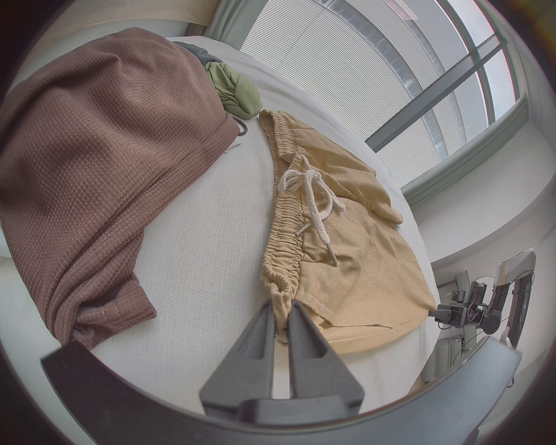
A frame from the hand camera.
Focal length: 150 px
camera range to the surface at [415, 198]:
142 centimetres
camera range to the surface at [259, 239]:
13 centimetres
camera range to the surface at [319, 193]:
15 centimetres
